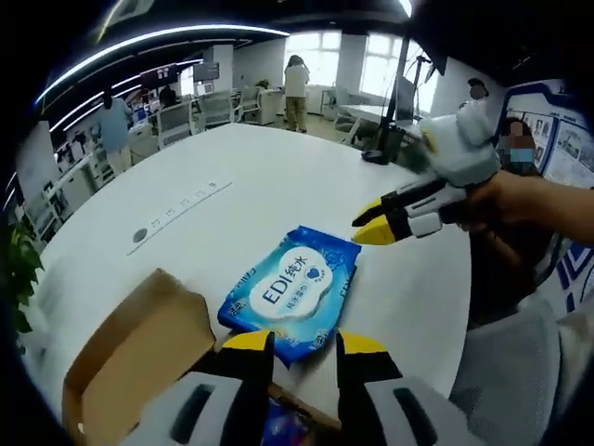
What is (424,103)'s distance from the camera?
8.583ft

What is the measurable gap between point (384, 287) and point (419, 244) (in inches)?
5.36

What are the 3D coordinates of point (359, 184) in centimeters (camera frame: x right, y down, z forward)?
(13.4, -14.5, 46.3)

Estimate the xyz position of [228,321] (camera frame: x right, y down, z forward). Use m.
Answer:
(-0.081, 0.083, 0.182)

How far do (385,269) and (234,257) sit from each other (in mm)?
237

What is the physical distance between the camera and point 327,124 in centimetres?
343.8

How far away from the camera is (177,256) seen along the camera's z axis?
27.8cm

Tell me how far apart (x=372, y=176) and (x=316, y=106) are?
434.7cm

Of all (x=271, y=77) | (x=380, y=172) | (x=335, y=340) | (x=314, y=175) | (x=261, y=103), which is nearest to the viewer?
(x=335, y=340)

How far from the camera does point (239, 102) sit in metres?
2.422

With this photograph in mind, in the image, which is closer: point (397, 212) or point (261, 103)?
point (397, 212)

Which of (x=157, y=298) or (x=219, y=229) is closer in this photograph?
(x=157, y=298)

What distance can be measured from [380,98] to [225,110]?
2992 mm

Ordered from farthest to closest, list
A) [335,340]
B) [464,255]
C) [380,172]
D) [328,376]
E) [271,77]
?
[271,77], [380,172], [464,255], [335,340], [328,376]

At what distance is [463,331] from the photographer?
212 mm

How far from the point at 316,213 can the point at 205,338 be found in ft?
0.970

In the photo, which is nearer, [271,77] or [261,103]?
[261,103]

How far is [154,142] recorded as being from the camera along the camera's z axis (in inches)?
65.79

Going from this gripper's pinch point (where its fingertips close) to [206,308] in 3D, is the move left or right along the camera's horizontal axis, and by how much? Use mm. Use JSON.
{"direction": "left", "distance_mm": 69}

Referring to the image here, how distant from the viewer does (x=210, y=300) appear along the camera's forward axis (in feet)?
0.772

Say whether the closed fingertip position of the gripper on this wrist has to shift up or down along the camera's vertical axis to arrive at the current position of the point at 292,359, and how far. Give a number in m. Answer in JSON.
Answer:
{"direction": "down", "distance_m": 0.054}

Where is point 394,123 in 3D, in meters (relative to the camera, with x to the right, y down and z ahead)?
(0.371, -0.498, 0.645)

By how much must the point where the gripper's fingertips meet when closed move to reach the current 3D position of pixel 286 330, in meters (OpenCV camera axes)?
(-0.017, 0.038, 0.059)

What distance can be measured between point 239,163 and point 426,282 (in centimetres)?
53.9

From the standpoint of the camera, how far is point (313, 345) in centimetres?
17.3

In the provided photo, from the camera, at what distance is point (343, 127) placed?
208.3 cm

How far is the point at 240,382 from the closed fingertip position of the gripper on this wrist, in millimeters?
70
